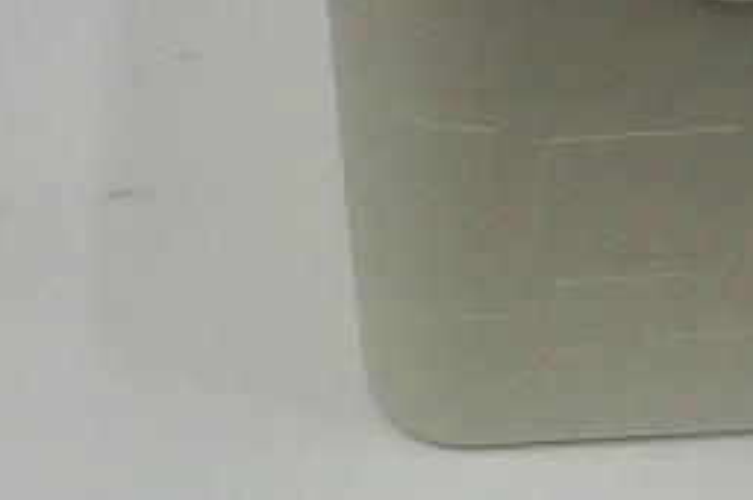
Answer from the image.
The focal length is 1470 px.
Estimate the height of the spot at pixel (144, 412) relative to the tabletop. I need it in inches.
0.0 inches
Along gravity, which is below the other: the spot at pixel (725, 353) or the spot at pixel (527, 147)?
the spot at pixel (725, 353)
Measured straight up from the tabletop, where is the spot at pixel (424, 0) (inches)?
6.5 inches
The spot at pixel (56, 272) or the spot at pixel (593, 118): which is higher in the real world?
the spot at pixel (593, 118)
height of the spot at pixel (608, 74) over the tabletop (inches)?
5.7 inches
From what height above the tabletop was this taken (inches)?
13.9 inches
